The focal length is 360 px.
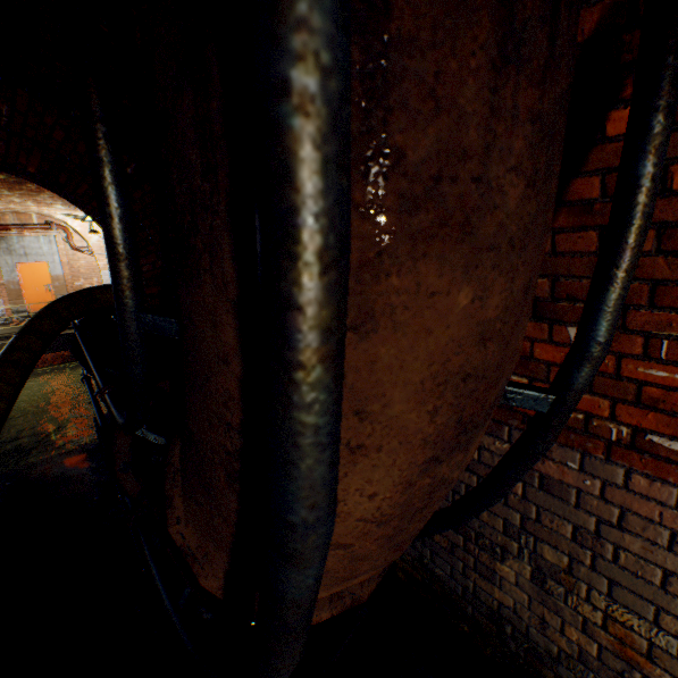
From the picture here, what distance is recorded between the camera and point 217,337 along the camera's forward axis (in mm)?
776

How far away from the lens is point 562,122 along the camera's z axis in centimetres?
76

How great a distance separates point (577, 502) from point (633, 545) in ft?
0.72

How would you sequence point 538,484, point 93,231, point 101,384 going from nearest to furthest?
1. point 538,484
2. point 101,384
3. point 93,231

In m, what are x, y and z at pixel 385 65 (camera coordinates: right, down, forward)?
(0.07, -0.41, 0.53)

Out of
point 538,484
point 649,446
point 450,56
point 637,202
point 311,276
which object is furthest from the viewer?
point 538,484

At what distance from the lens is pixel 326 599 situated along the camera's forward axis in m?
1.39

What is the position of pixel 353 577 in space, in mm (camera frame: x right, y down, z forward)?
(49, 784, 1214)

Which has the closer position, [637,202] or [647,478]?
[637,202]

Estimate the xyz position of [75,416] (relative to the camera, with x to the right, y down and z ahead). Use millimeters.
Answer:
(-10996, 3221, 15069)

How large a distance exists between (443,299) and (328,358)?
1.20ft

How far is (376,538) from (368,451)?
37cm

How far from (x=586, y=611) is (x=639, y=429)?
38.5 inches

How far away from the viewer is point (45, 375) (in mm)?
13174

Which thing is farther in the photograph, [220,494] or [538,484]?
[538,484]

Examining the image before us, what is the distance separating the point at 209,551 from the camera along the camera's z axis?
1288mm

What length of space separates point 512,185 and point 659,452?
51.6 inches

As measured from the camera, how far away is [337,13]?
0.29 m

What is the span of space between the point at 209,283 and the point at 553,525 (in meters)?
1.91

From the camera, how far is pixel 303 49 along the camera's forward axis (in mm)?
280

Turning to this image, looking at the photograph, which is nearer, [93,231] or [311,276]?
[311,276]

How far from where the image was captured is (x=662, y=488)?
4.54ft

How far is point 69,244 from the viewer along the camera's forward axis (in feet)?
51.4
